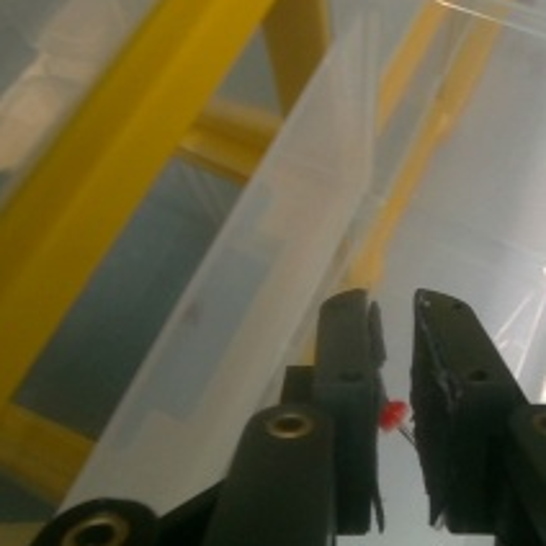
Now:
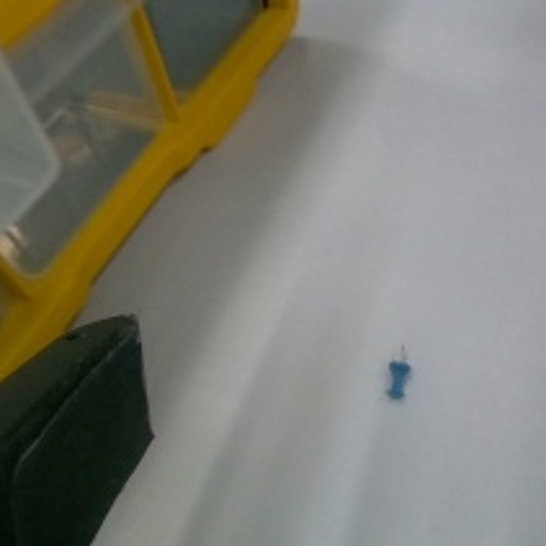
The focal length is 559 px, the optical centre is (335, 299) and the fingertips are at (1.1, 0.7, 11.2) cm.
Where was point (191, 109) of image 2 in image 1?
[450, 72]
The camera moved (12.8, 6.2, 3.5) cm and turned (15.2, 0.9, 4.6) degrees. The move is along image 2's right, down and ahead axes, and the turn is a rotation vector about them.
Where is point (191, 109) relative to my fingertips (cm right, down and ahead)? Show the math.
Match in image 1: (450, 72)
Lens distortion: small
Without the rotation = (450, 72) rotated by (-15.2, -0.9, -4.6) degrees = (422, 224)
Shift in x = 422 - 191 = 231 px
Pixels from centre = 422 - 335 = 87 px
Depth = (focal length · move right - pixels from centre · move ahead) / shift = (559 · 12.8 - 87 · 3.5) / 231 = (7155.2 - 304.5) / 231 = 6850.7 / 231 = 29.7 cm
Right of the camera = (x - centre x) · depth / focal length = (191 - 335) · 29.7 / 559 = -7.7 cm
Down from the camera = (y - centre y) · depth / focal length = (109 - 299) · 29.7 / 559 = -10.1 cm
Offset = (right, down, depth) - fingertips = (-7.7, -10.1, 29.7) - (1.1, 0.7, 11.2) = (-8.8, -10.8, 18.5) cm
Is that point where the fingertips would close? no
